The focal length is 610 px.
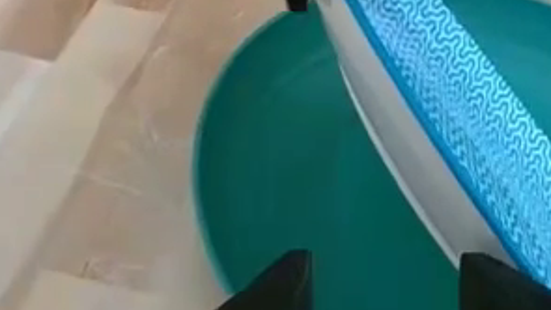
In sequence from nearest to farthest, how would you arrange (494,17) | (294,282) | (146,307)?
(294,282)
(146,307)
(494,17)

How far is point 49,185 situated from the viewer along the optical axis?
0.874 feet

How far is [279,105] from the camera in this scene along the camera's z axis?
29.1 cm

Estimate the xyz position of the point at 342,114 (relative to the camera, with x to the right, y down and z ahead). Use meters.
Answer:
(0.034, -0.020, 0.299)

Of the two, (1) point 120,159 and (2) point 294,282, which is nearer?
(2) point 294,282

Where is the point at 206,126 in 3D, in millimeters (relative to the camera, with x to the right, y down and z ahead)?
(-28, -12, 251)

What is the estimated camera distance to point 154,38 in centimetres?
33.2

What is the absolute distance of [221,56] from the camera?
0.327 m

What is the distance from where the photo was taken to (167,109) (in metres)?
0.300

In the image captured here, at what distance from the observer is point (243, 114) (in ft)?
0.910

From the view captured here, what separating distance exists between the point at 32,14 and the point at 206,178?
161 millimetres

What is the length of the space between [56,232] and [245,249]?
78mm

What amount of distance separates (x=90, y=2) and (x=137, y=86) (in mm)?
72

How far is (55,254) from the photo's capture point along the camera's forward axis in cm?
24.6

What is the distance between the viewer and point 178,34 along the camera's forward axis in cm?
33.6

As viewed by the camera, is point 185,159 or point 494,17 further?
point 494,17

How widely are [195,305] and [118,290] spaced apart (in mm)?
30

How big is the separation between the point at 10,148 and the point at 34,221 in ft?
0.138

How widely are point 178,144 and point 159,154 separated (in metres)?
0.010

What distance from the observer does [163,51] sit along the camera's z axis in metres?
0.326

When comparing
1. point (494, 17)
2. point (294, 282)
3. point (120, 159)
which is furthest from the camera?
point (494, 17)

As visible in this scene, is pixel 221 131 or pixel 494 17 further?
pixel 494 17

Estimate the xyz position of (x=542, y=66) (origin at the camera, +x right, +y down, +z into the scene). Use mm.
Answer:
(143, -48, 317)
